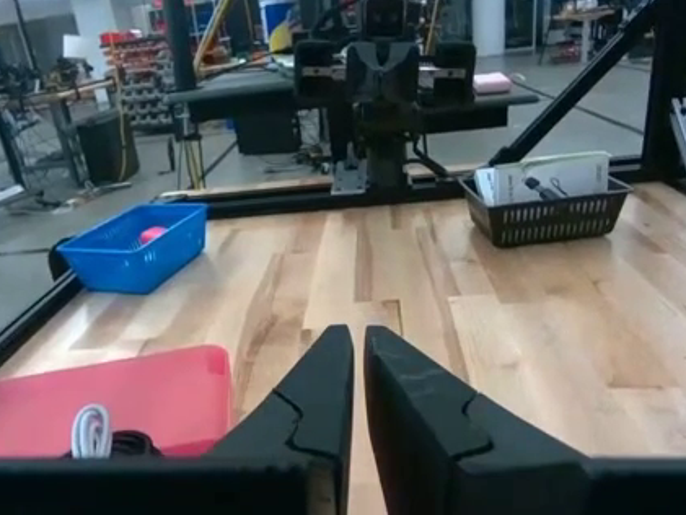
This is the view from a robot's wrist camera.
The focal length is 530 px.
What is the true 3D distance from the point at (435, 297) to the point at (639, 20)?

440 mm

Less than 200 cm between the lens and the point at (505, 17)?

no

